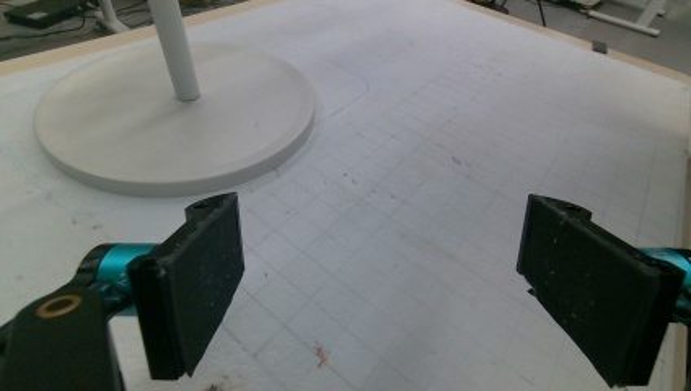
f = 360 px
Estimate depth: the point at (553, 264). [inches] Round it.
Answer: I'd estimate 3 in.
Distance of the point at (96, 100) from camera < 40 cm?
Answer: Yep.
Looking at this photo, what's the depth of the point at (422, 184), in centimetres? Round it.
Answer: Close to 26 cm.
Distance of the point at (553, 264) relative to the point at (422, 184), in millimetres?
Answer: roughly 179 mm
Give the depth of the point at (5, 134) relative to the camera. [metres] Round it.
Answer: It's about 0.25 m away.
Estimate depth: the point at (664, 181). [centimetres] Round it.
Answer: The depth is 30 cm.
